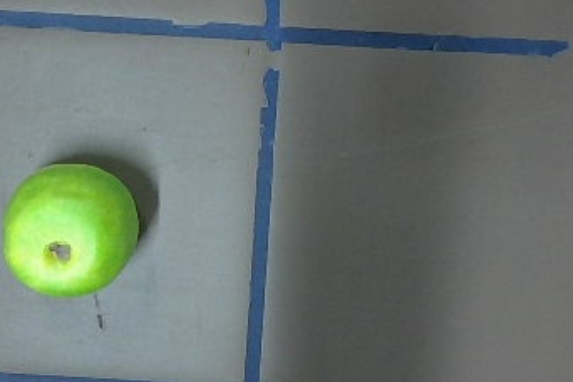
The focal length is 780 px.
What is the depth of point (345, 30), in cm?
48.6
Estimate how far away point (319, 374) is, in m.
0.515
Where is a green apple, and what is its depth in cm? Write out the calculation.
Pixel: (71, 227)
Endpoints: (4, 230), (138, 230)
Size in pixels = 138 − 4 = 134 px
Physical size ≈ 7.7 cm
Depth = focal length × physical size / size in pixels = 780 × 7.7 / 134 = 44.8 cm
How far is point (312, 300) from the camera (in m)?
0.509
